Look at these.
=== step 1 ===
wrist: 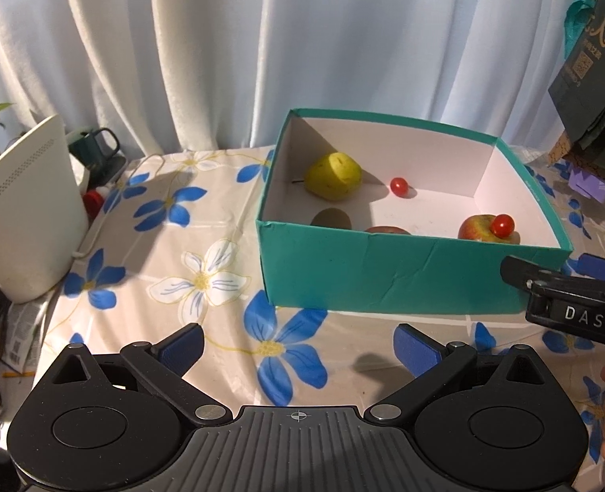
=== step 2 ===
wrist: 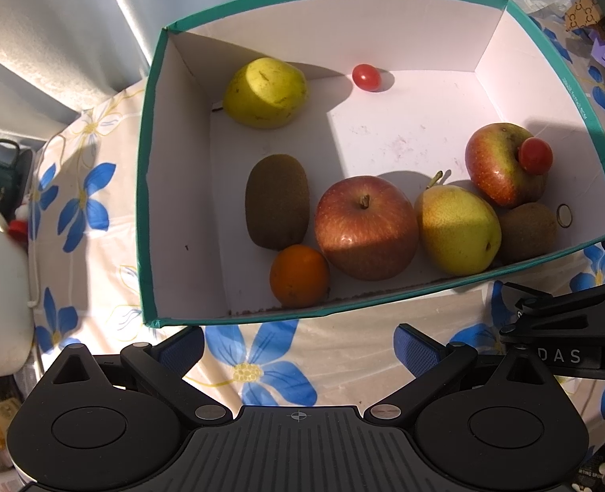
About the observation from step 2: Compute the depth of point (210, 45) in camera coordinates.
0.185 m
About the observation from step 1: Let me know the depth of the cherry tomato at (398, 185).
0.376 m
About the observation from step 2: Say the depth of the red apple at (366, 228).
0.163 m
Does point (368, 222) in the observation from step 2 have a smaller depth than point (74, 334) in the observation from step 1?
Yep
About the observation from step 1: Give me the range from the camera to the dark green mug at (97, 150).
0.414 m
